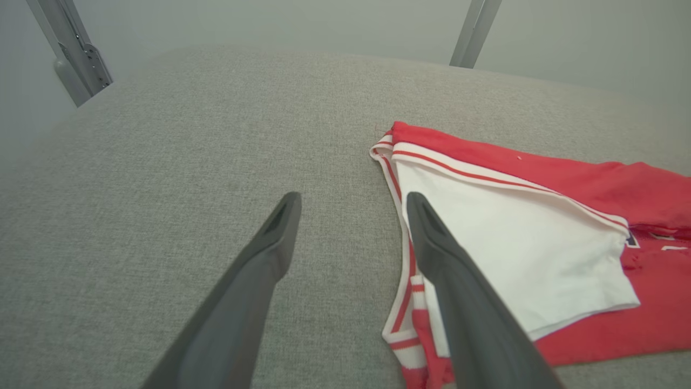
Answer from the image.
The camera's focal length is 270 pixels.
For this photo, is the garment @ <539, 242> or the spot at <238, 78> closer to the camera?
The garment @ <539, 242>

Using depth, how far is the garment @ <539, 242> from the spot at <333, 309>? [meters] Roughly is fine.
Around 0.13 meters

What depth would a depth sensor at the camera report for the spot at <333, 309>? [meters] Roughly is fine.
Around 0.15 meters

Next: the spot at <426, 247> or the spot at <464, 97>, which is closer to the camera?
The spot at <426, 247>

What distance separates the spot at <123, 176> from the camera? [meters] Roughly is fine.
Around 0.19 meters

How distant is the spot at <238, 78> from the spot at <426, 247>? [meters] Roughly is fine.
Around 0.31 meters

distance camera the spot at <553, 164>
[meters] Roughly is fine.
Around 0.22 meters

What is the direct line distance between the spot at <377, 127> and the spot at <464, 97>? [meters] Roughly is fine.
Around 0.14 meters

